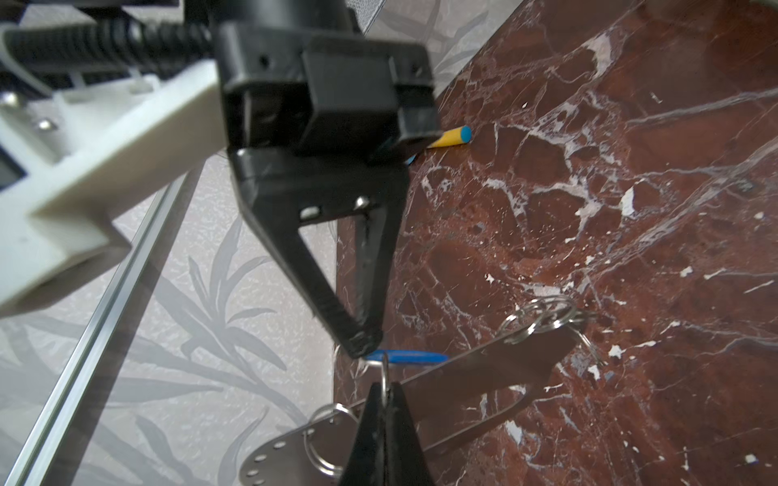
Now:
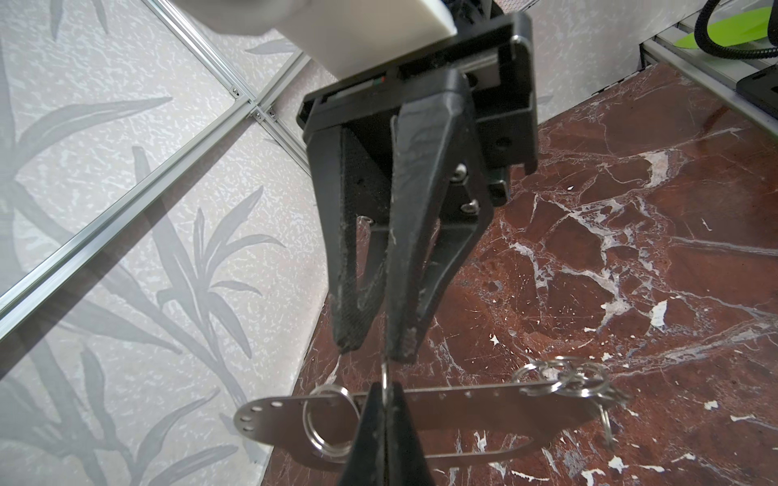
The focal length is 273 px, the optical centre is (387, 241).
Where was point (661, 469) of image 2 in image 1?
[653, 343]
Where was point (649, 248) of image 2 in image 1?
[608, 141]
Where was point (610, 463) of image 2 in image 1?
[610, 352]
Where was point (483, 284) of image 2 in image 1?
[468, 229]
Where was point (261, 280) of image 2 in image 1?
[271, 299]
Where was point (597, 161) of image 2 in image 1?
[543, 67]
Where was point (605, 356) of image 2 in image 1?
[588, 259]
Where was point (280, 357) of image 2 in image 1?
[313, 359]
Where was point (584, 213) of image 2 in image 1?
[542, 126]
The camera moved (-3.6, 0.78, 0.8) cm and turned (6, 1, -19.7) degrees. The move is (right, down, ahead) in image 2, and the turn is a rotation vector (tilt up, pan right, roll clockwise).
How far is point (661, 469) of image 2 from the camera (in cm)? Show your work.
In image 1: (653, 343)
Lens distortion: small, but non-square pixels can throw off triangulation
Depth ≈ 20.7 cm
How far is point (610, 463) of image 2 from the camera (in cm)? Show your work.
In image 1: (610, 352)
Lens distortion: small, but non-square pixels can throw off triangulation
Depth ≈ 22.4 cm
